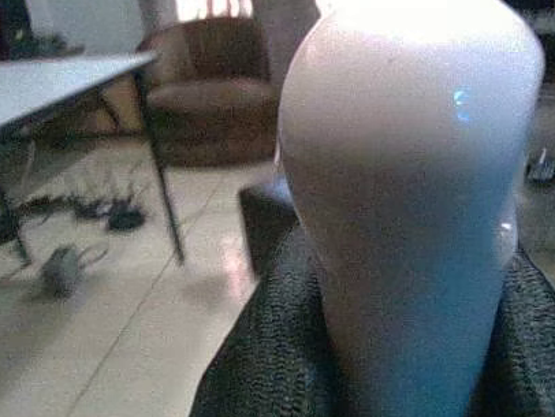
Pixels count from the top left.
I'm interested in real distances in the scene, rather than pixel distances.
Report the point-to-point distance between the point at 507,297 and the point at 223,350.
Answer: 1.4 inches
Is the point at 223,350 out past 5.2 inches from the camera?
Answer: nope
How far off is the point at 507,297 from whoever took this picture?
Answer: 2.6 inches
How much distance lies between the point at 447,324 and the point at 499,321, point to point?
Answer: 0.5 inches
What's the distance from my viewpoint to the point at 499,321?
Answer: 2.5 inches
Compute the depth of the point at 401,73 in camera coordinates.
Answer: 2.2 inches
